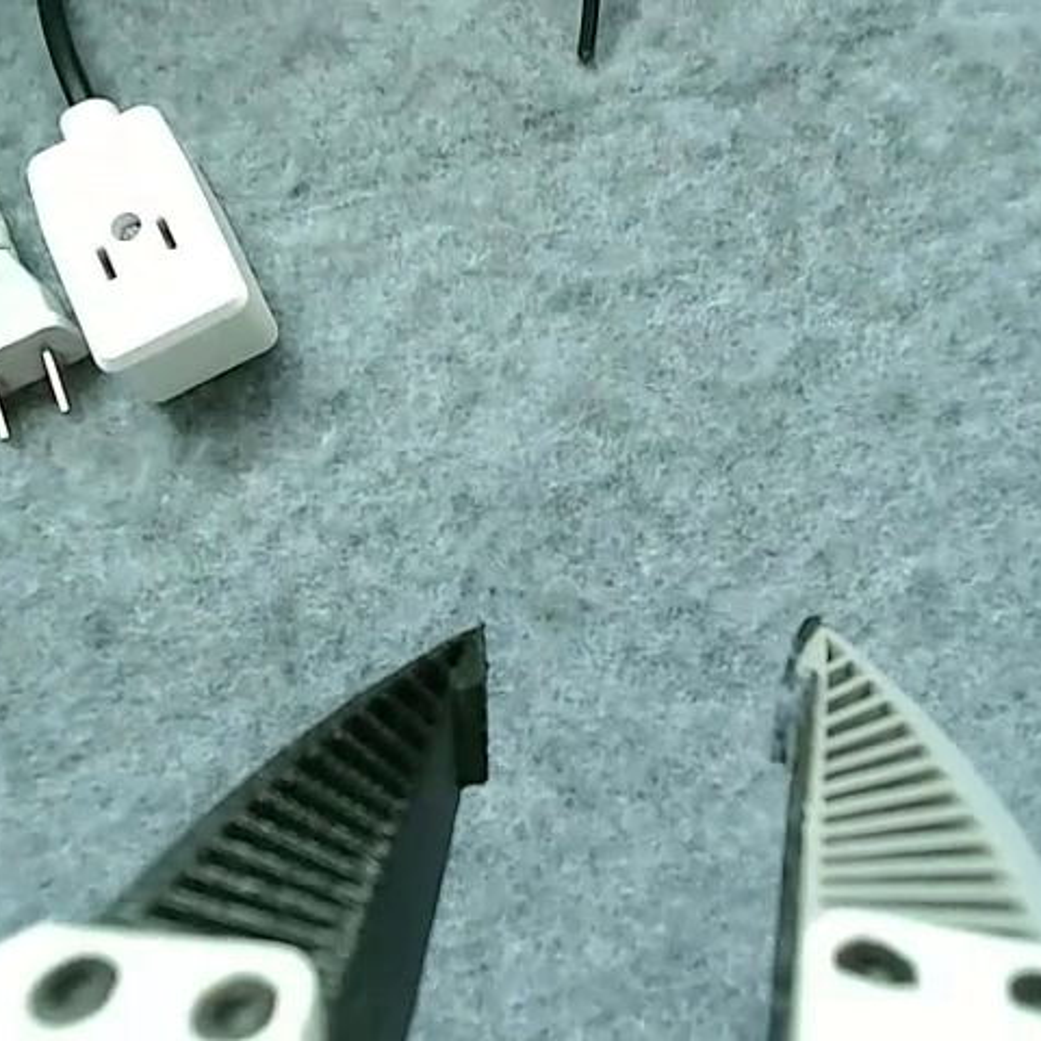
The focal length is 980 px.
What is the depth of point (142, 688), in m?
0.18
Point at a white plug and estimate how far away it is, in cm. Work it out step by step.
Location: (172, 309)
Opposite edges: (70, 109), (206, 381)
Span in the image = sqrt((206 - 70)^2 + (381 - 109)^2) = 304 px
Actual span ≈ 5.8 cm
Depth = focal length * actual span / span in the image = 980 * 5.8 / 304 = 18.7 cm
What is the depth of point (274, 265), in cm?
19.4
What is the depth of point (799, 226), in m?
0.19
